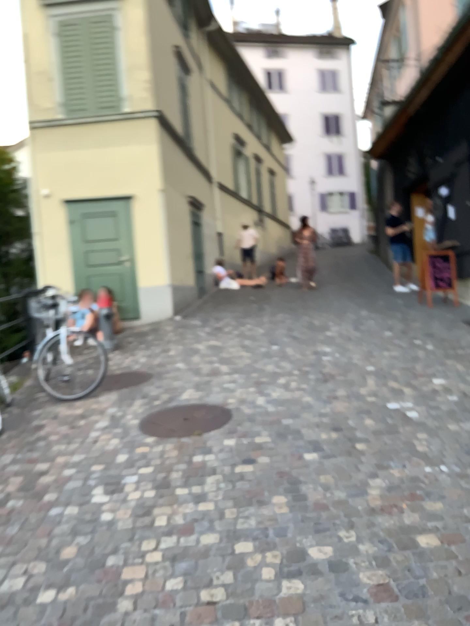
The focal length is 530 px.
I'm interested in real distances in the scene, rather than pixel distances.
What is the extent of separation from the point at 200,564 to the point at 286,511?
0.57 m

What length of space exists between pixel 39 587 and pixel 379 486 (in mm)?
1745

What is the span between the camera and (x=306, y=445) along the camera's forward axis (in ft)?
11.5

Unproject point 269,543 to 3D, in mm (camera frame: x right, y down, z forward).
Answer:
(162, 1090, 2438)

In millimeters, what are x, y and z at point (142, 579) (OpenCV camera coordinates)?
(-391, 1162, 2252)

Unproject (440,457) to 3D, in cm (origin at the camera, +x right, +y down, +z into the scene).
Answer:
(124, 91, 318)

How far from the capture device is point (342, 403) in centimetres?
427

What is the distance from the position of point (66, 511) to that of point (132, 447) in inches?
33.8

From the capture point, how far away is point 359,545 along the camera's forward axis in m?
2.36

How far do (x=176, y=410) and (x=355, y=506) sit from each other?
2.03 metres

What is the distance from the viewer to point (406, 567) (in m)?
2.18

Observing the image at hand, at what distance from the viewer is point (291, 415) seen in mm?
4078

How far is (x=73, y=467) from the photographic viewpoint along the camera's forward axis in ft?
11.4

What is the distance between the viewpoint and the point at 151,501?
2930mm

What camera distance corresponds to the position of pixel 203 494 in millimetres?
2965

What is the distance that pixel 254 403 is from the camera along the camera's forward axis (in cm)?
444
